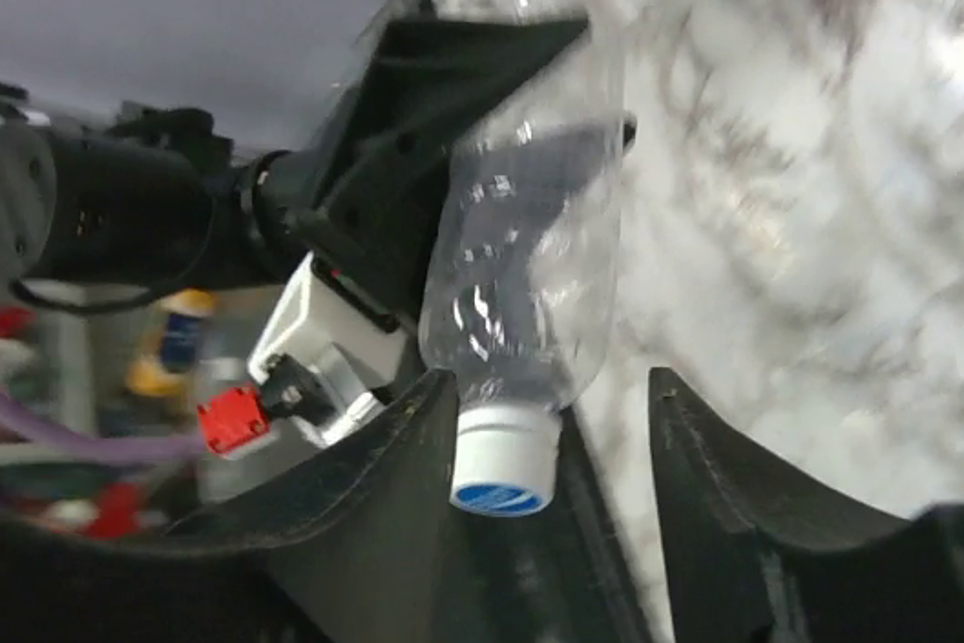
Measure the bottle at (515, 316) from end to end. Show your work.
Actual span ≈ 15.5 cm
Edge pixels: (487, 514), (551, 67)
Apparent span = √((551 - 487)² + (514 - 67)²) = 452 px
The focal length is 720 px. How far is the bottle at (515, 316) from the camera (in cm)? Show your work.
Depth = focal length · actual span / apparent span = 720 · 15.5 / 452 = 24.7 cm
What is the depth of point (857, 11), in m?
0.436
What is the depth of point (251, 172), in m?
0.299
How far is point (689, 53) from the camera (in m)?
0.513
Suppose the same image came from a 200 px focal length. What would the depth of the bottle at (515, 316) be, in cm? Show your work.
Depth = focal length · actual span / apparent span = 200 · 15.5 / 452 = 6.9 cm
